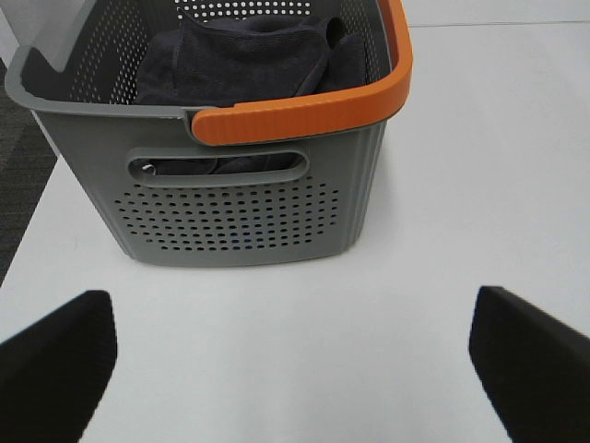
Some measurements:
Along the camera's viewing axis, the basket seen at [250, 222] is 14 in out.
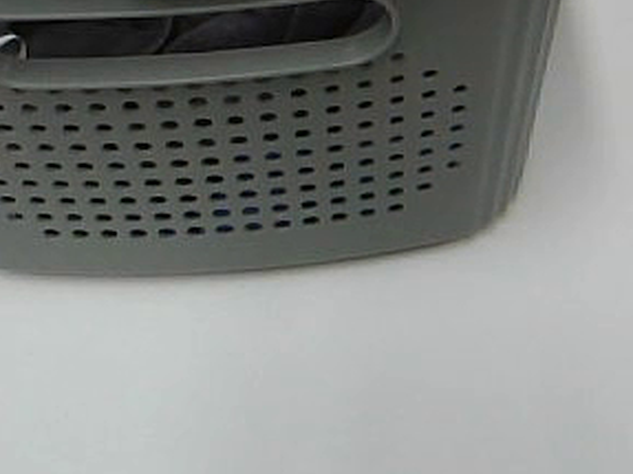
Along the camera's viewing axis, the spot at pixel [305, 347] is 16 in out.
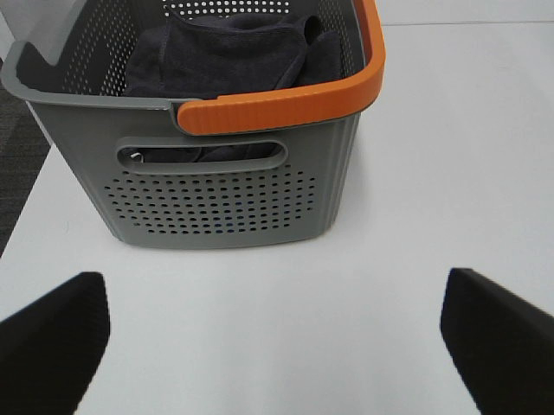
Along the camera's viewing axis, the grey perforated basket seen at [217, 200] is 14 in out.
